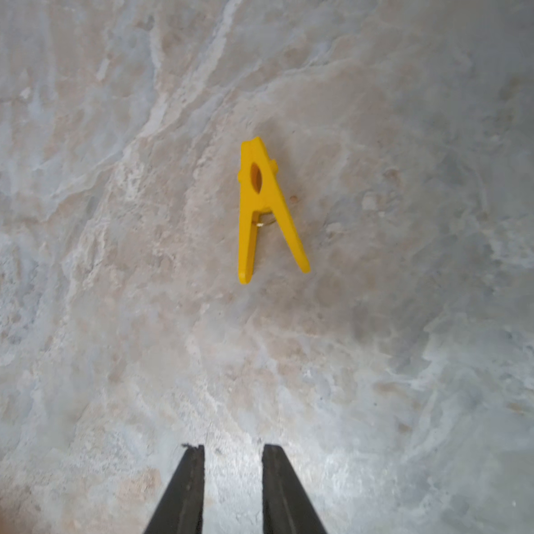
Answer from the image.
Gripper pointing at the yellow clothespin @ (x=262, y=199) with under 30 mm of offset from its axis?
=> No.
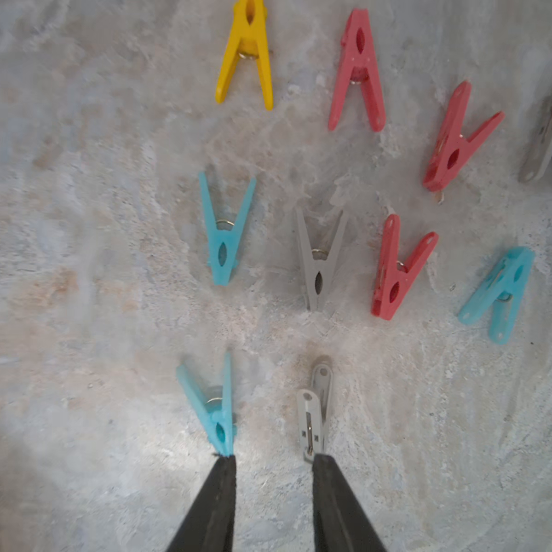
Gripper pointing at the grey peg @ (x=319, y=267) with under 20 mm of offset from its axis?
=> No.
